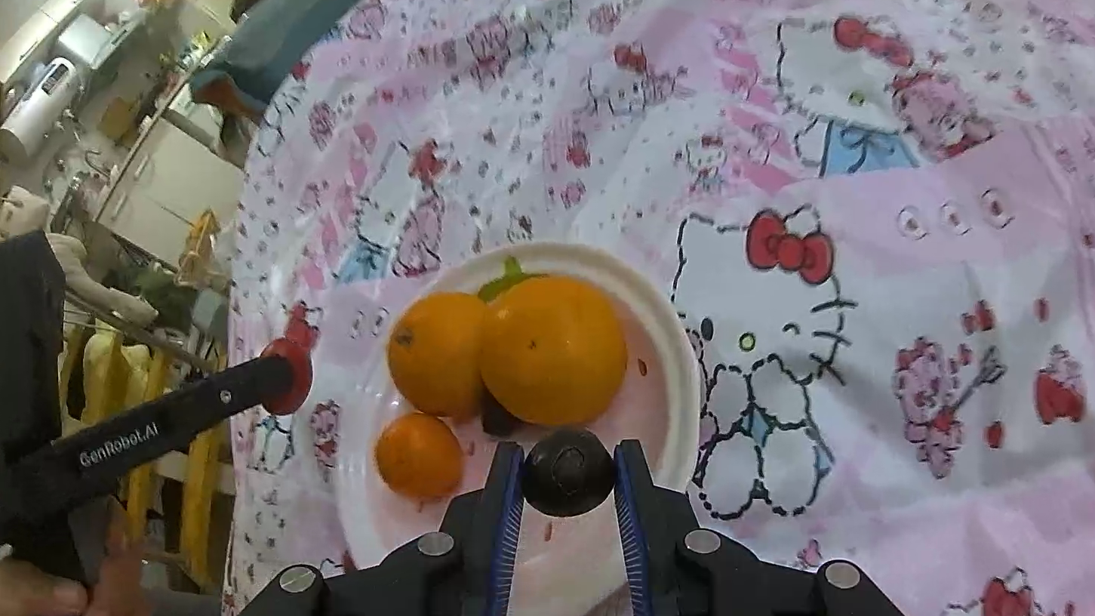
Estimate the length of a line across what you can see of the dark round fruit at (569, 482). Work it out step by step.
Physical span ≈ 2.4 cm
Endpoints: (569, 428), (569, 517)
Span in the image = 517 - 428 = 89 px
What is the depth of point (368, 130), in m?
0.370
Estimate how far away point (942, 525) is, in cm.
12.1
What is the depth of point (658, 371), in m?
0.193
